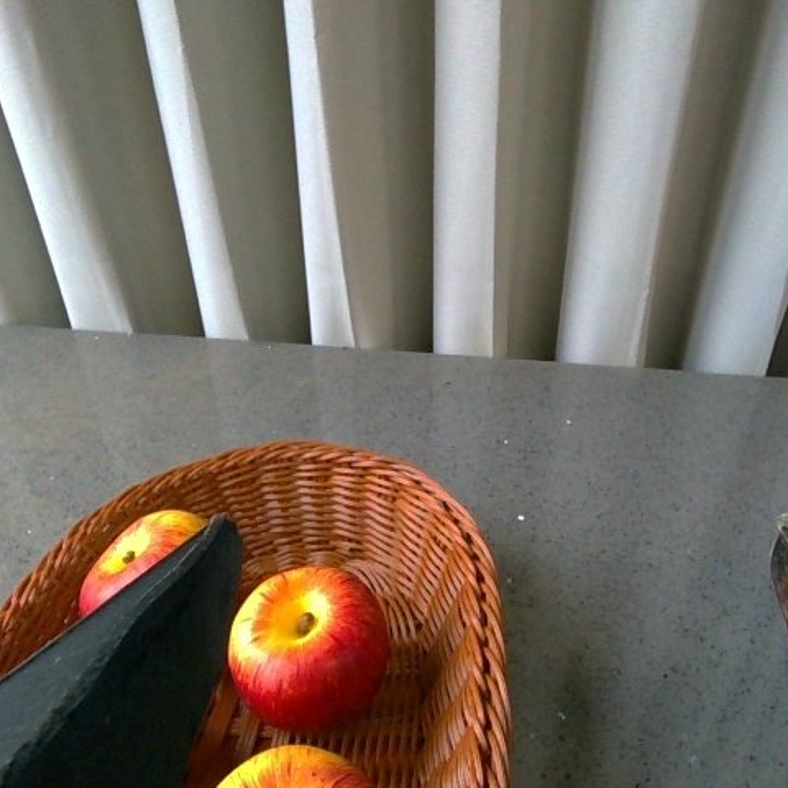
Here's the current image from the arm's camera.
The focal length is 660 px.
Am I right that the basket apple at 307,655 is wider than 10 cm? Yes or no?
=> no
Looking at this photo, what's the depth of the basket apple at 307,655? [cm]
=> about 27.4 cm
